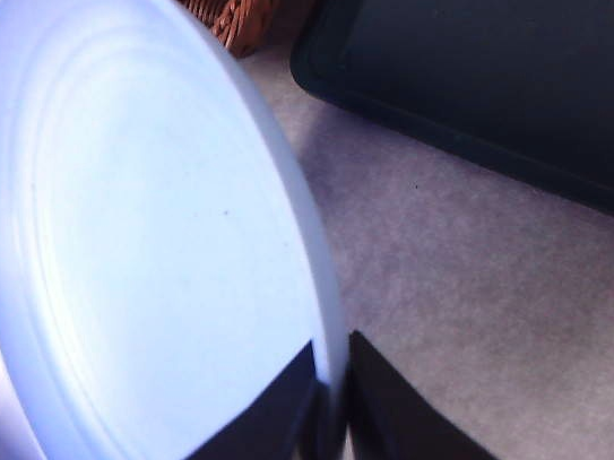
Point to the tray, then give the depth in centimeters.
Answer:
(508,57), 27.2 centimeters

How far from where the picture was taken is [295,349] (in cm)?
12.4

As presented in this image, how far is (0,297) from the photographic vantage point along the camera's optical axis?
218 mm

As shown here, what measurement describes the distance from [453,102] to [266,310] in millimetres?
200

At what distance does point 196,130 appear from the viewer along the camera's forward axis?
138 millimetres

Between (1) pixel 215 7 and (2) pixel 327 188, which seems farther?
(1) pixel 215 7

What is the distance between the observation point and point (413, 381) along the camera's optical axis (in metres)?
0.27

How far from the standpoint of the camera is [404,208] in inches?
11.46

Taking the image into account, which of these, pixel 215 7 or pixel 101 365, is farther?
pixel 215 7

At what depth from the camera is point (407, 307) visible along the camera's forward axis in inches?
11.08

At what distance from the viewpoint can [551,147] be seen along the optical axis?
0.836 feet

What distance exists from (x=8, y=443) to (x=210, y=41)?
407 mm

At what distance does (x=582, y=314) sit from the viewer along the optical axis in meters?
0.24

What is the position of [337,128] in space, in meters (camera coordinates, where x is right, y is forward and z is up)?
(0.019, 0.319, 0.064)

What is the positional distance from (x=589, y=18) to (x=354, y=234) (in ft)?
0.55

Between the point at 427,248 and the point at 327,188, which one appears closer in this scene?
the point at 427,248

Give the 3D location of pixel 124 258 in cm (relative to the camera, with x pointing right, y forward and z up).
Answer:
(-6.2, 17.9, -1.0)

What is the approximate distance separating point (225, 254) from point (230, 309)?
1.5cm
